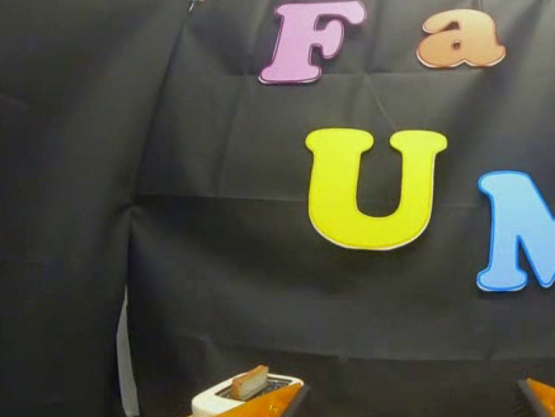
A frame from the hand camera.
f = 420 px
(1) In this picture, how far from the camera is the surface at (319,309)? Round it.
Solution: 86 cm.
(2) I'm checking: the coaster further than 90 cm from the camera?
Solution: Can't see any coaster.
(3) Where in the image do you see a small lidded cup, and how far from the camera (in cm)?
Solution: No small lidded cup visible.
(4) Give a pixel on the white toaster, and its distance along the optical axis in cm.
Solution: (213,402), 53 cm
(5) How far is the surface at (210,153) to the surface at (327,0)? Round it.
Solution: 63 cm.
